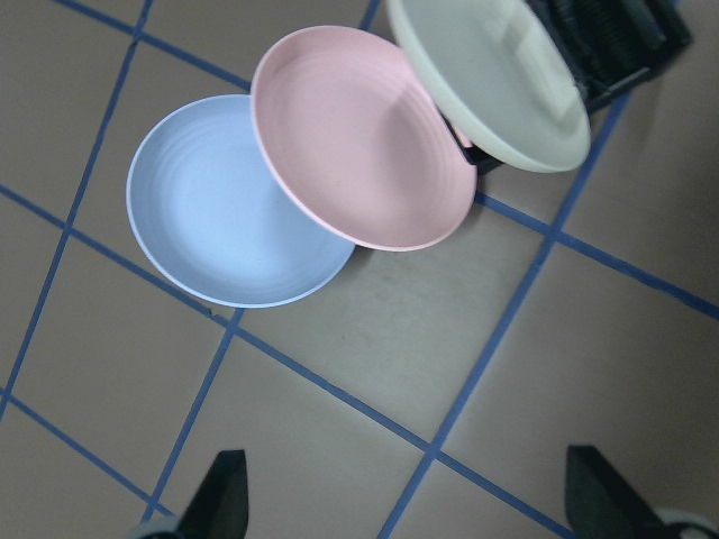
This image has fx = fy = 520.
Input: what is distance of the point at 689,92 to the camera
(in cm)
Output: 43.1
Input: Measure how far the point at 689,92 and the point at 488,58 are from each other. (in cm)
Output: 17.7
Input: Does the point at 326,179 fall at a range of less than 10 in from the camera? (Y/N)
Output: N.
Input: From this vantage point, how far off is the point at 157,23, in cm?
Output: 55.8
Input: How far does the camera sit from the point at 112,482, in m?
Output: 0.616
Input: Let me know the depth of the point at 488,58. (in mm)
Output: 404
